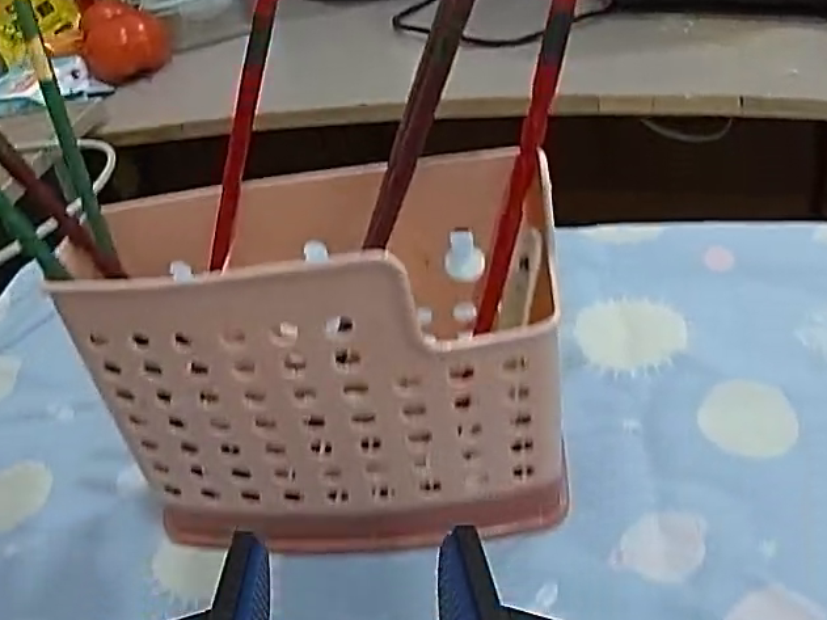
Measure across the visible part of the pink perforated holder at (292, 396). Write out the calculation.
True span: about 15.7 cm
Edge pixels: (291, 177), (338, 549)
Span in the image = sqrt((338 - 291)^2 + (549 - 177)^2) = 375 px
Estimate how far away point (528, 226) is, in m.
0.30
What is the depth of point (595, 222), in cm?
77.1
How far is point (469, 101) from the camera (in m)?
0.62
